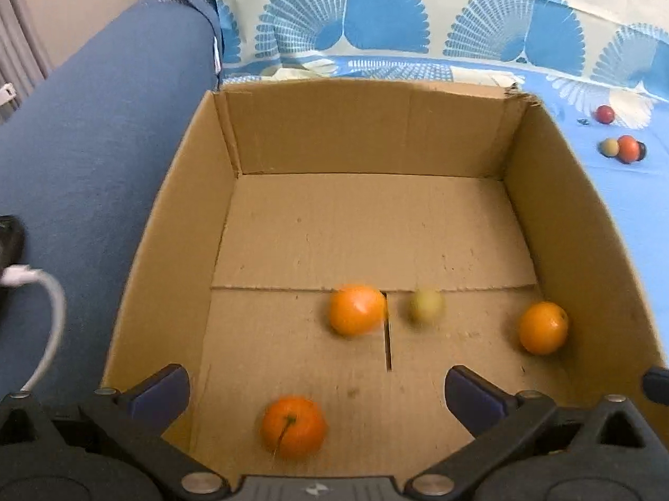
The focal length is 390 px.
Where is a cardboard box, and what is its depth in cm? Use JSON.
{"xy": [296, 191], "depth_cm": 36.4}
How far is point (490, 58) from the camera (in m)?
0.53
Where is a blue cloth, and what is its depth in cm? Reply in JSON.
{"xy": [79, 162], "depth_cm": 23.9}
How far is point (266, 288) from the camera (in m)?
0.31
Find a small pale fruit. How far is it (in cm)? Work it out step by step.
Pixel: (425, 303)
Edge pixels: (426, 288), (426, 324)
Size in pixels = 324 - 288 = 36 px
Physical size ~ 2.7 cm
Depth = focal length * physical size / size in pixels = 390 * 2.7 / 36 = 29.2 cm
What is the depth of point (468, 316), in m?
0.28
